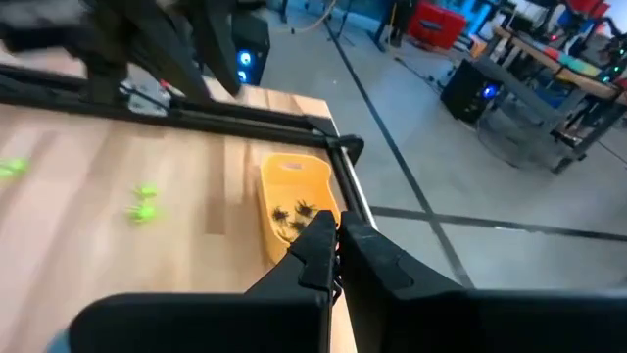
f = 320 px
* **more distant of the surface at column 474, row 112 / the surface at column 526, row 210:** surface at column 474, row 112
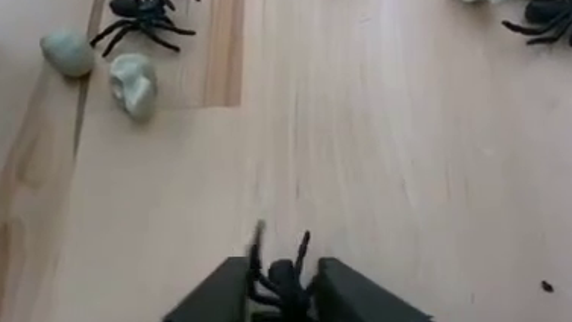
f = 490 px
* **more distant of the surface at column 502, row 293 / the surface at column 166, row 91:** surface at column 166, row 91
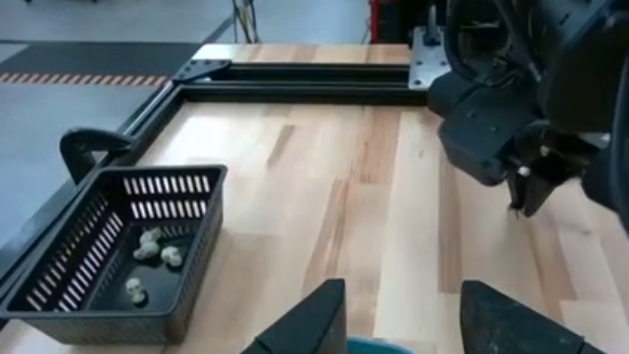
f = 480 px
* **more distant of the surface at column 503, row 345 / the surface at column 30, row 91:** surface at column 30, row 91
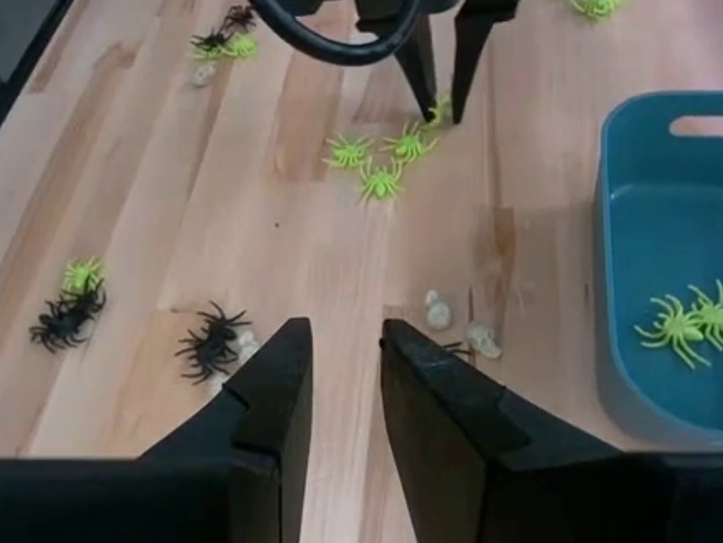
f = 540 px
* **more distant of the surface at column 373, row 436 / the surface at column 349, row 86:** surface at column 349, row 86
